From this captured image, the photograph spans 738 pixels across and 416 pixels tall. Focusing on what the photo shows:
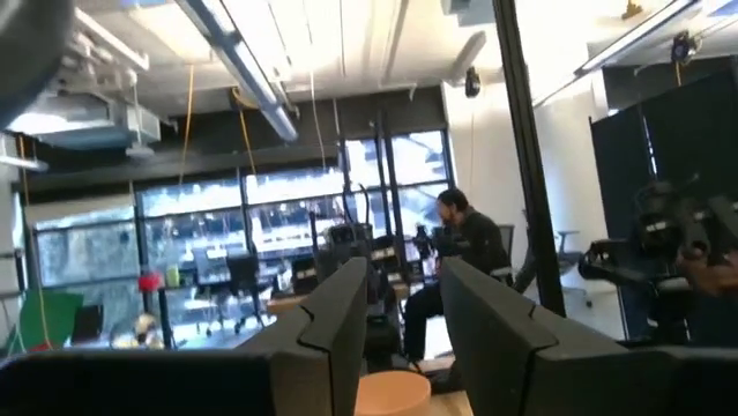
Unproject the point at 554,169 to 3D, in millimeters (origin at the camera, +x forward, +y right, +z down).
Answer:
(4097, 2053, -427)

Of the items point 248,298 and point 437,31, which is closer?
point 437,31

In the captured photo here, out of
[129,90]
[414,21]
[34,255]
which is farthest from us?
[34,255]

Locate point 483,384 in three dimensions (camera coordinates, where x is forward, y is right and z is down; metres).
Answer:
(0.077, 0.024, 0.037)

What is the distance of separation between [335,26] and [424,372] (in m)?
3.147

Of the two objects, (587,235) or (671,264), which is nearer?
(671,264)

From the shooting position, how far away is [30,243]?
14.099ft

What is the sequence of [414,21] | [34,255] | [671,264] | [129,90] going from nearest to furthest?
[671,264] → [414,21] → [129,90] → [34,255]

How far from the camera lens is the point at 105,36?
9.388 ft

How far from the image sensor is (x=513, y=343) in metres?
0.064

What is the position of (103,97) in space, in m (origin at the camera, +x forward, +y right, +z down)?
(3.733, -2.655, -1.104)

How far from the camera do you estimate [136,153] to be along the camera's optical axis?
4383 mm

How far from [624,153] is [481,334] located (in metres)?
3.091

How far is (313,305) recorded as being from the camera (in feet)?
0.241

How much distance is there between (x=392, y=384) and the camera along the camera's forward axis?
62.9 cm

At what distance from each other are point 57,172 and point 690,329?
5.674 m

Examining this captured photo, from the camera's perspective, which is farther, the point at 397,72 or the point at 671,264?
the point at 397,72

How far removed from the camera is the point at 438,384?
71.7cm

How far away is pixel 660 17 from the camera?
2.613 metres

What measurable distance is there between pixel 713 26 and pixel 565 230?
2.592 metres

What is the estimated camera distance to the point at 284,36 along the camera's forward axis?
3240 millimetres

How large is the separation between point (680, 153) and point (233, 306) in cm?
411.2

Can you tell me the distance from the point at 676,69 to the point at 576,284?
116.05 inches
